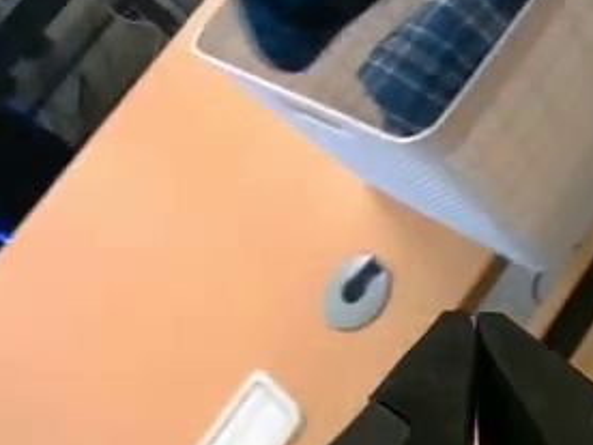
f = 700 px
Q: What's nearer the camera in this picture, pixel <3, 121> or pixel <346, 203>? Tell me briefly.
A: pixel <346, 203>
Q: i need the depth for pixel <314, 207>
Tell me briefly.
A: It's 73.6 cm away.
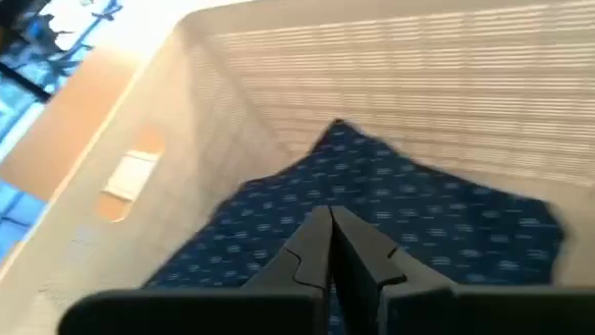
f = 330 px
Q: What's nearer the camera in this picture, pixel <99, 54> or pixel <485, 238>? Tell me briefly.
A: pixel <485, 238>
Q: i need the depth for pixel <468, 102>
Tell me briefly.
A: It's 23.9 cm away.
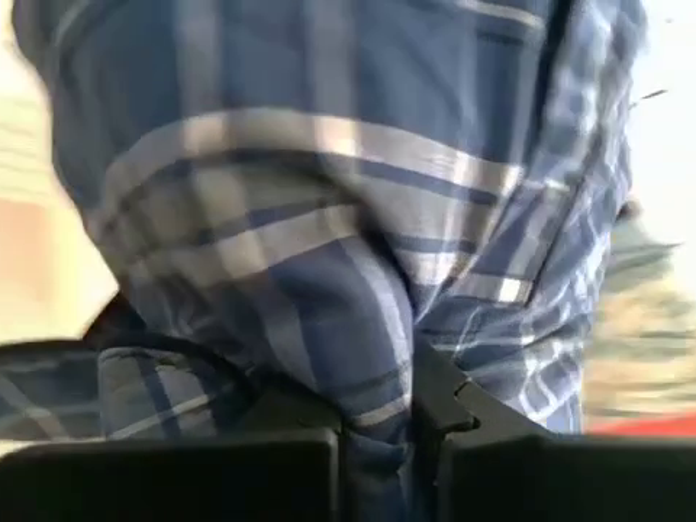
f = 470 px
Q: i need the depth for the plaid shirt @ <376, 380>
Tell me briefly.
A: It's 7.3 cm away.
